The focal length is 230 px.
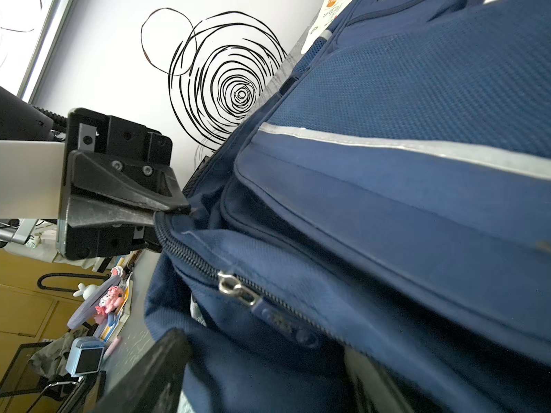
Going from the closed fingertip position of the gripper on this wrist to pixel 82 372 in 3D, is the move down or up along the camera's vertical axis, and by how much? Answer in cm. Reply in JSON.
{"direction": "down", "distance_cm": 31.0}

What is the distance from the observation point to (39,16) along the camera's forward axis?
16.42 inches

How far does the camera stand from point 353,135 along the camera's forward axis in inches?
4.59

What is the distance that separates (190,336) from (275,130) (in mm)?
143

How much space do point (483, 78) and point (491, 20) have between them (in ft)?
0.109

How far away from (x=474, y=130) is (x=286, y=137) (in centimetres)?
10.5

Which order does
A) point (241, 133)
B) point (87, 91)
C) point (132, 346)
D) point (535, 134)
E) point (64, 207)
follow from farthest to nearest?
point (87, 91), point (132, 346), point (241, 133), point (64, 207), point (535, 134)

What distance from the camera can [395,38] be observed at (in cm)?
13.7

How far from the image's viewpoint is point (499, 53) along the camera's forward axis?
0.088 m

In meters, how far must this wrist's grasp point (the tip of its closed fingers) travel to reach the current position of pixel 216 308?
0.022

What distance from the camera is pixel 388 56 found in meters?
0.132

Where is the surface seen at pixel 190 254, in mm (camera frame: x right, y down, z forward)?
(-38, 20, 101)

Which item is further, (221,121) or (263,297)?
(221,121)

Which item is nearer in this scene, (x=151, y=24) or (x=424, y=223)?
(x=424, y=223)

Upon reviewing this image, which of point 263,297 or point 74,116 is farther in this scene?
point 74,116

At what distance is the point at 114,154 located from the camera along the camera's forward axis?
0.565ft

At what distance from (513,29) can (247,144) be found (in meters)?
0.160

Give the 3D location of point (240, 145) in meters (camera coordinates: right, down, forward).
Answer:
(-0.033, -0.052, 0.211)

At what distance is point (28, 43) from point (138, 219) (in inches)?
23.55

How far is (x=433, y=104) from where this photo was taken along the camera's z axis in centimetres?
9.5

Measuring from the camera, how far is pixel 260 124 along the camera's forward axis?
0.210 meters

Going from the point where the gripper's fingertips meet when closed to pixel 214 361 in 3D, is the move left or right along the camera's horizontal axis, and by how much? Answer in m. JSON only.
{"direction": "left", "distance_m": 0.018}

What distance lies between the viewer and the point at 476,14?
0.104m

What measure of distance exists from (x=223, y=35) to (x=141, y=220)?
1.801 feet

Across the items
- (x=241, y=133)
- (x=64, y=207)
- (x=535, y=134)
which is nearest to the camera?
(x=535, y=134)

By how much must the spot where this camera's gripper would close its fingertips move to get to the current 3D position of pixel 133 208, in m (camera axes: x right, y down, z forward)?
(-0.079, -0.049, 0.039)

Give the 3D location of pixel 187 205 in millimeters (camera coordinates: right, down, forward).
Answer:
(-52, -1, 134)
